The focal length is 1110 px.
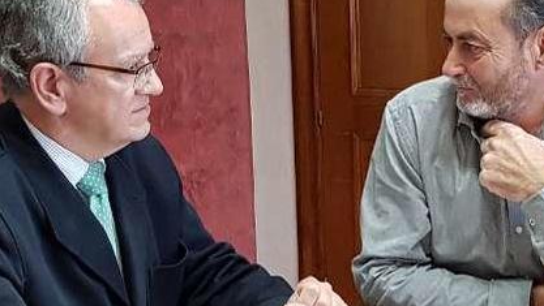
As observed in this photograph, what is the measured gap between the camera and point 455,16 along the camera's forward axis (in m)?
1.83

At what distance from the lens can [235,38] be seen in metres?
3.96

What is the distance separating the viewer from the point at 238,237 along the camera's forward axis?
4.04 m

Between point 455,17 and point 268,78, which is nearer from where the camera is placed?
point 455,17

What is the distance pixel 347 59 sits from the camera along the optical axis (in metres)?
3.94

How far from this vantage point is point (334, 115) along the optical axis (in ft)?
13.2

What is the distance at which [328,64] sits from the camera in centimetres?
400

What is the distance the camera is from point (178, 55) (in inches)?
138

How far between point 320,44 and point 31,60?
250cm

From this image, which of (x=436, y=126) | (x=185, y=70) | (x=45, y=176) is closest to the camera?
(x=45, y=176)

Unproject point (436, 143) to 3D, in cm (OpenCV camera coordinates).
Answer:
(28, -2, 189)

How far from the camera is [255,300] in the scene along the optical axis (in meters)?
1.73

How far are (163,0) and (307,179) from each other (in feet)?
3.31

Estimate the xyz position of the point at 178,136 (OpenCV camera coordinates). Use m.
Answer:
(-0.29, -0.05, 3.52)

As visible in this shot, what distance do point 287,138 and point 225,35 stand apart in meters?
0.48

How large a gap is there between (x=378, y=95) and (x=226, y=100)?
536 millimetres

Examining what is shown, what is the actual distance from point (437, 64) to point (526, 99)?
75.6 inches

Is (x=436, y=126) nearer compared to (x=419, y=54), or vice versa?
(x=436, y=126)

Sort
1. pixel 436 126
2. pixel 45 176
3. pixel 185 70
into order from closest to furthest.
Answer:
1. pixel 45 176
2. pixel 436 126
3. pixel 185 70

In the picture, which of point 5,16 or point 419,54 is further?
point 419,54

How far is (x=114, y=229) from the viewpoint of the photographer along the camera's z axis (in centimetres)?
169

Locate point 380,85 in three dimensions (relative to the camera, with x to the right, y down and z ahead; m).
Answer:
(0.38, -0.24, 3.90)

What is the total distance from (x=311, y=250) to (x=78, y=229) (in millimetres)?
2638
